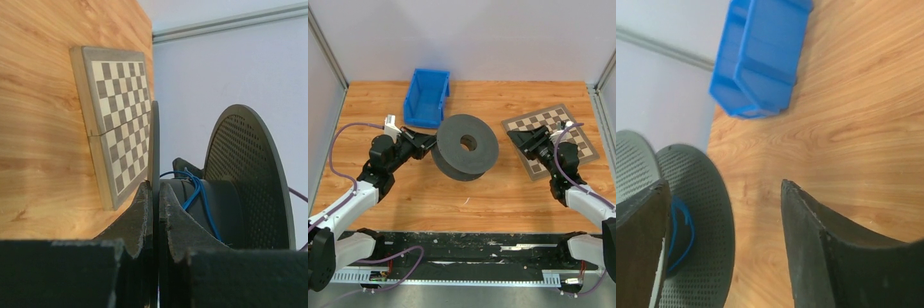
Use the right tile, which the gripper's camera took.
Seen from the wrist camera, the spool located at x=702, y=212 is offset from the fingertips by 2.0 cm to the left.
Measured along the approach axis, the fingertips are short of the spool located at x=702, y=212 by 2.9 cm.
